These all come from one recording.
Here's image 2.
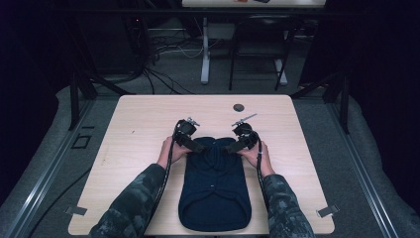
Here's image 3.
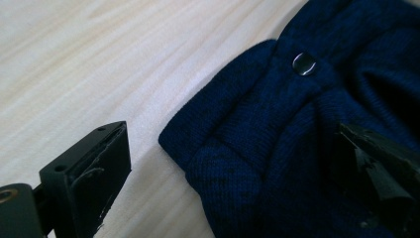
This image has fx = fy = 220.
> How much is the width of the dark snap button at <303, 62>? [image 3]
About 1.1cm.
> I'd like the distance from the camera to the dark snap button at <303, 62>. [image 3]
About 10.4cm.
